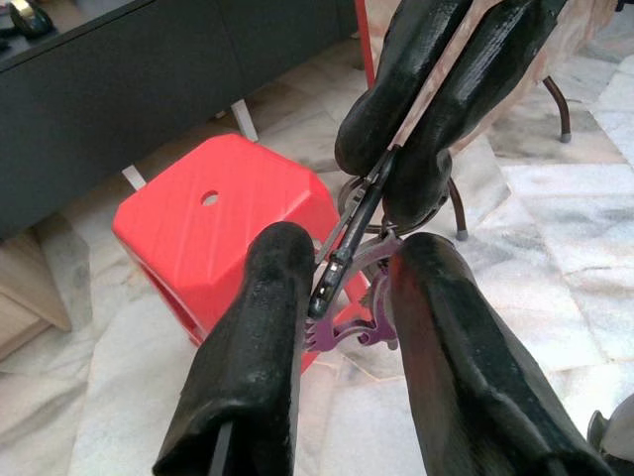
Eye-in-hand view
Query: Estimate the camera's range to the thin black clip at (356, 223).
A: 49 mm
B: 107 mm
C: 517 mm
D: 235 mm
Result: B
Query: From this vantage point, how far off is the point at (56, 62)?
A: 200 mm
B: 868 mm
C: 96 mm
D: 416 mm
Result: B
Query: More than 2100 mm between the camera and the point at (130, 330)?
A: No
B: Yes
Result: A
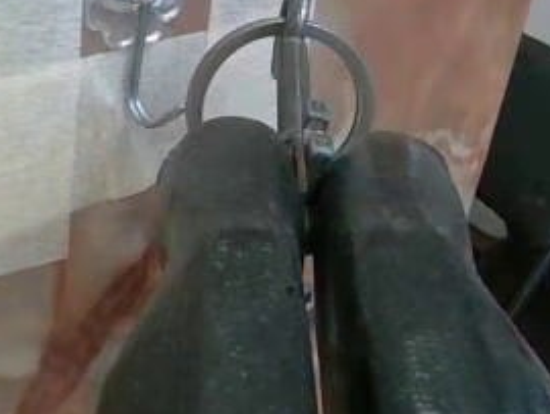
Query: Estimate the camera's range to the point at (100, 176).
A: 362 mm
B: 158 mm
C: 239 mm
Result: B
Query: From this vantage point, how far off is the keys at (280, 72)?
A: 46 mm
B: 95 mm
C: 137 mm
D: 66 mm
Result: C
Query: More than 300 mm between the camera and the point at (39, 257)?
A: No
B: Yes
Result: A
